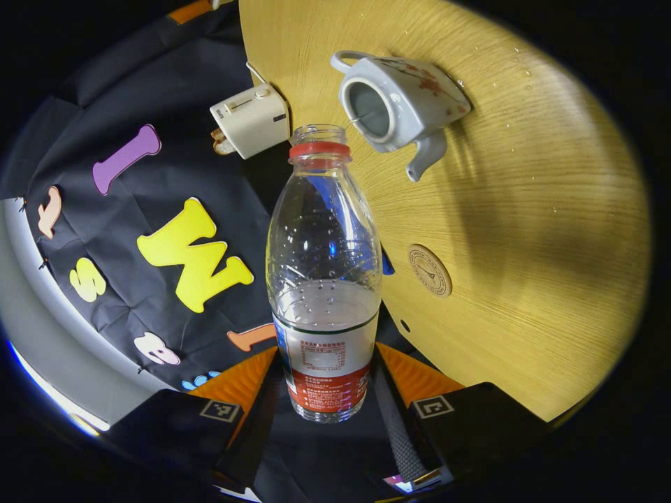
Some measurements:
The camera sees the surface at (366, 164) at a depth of thirty-one centimetres.
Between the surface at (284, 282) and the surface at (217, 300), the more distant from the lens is the surface at (217, 300).
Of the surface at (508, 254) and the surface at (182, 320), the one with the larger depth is the surface at (182, 320).
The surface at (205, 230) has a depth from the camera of fifty-four centimetres.
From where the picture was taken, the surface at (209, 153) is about fifty centimetres away.
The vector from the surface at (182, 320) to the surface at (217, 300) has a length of nineteen centimetres.
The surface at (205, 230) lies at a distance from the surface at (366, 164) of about forty-eight centimetres.
